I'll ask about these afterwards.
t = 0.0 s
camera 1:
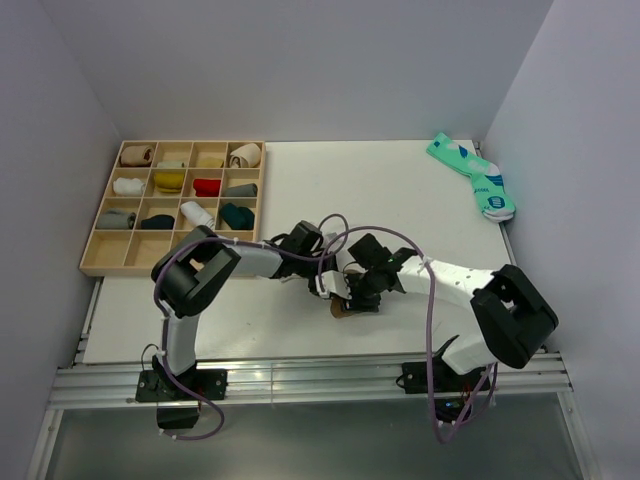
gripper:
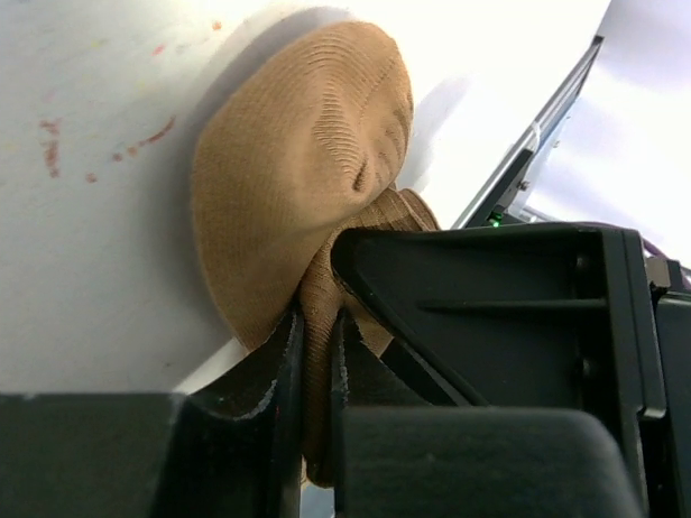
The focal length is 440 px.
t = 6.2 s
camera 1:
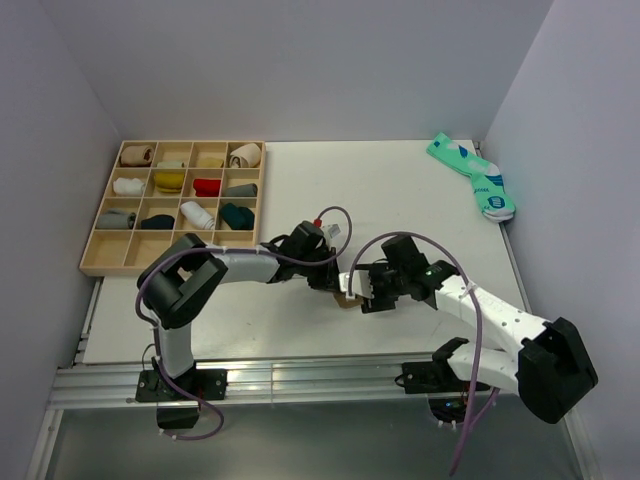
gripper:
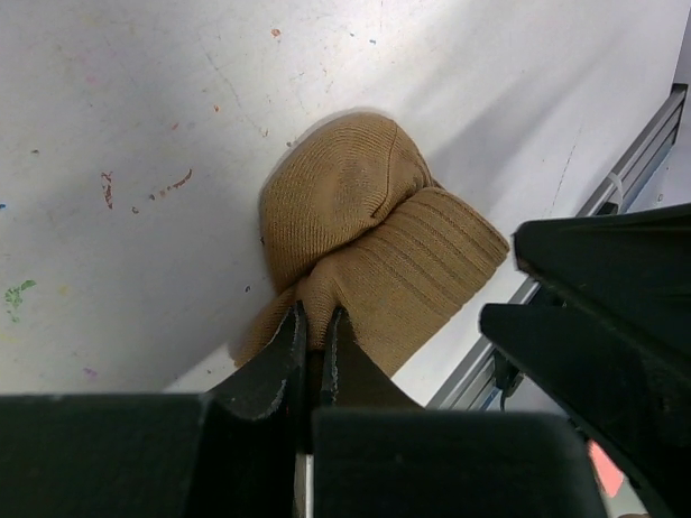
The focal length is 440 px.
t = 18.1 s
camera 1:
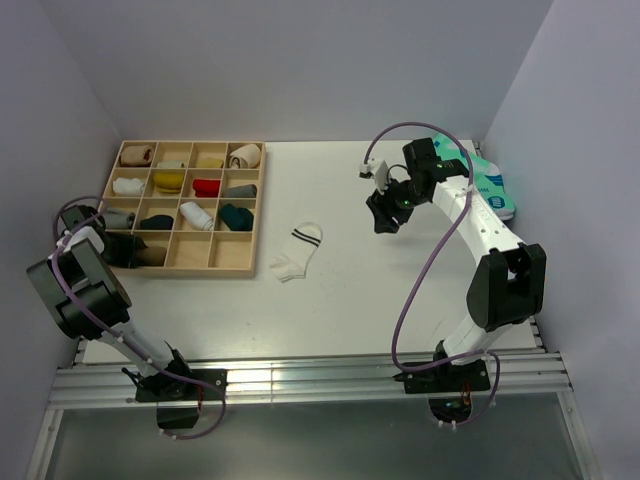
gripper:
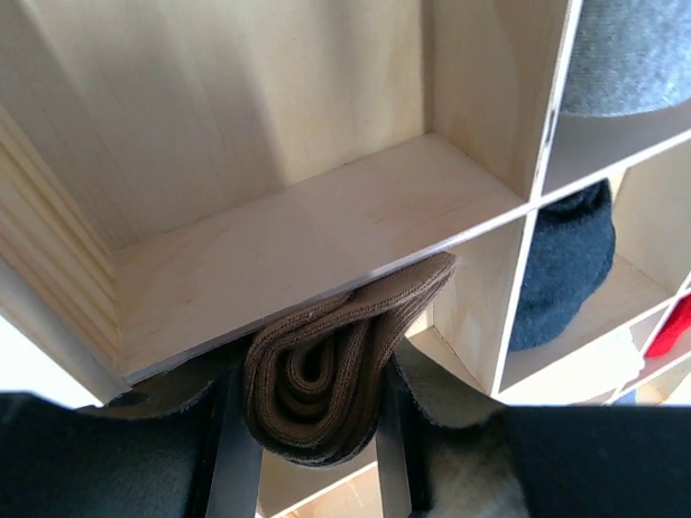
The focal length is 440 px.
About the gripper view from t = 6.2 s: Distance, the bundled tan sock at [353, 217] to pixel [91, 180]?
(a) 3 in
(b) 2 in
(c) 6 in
a
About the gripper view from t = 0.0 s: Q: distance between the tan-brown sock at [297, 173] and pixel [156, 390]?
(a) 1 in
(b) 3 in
b
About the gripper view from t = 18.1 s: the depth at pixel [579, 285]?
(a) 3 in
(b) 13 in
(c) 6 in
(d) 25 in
c
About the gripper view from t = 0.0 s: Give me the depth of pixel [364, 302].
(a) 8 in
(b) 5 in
b
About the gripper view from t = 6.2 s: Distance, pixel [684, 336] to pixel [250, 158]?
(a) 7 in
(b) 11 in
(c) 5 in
c
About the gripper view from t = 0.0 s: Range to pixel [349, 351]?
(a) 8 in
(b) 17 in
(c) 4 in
c
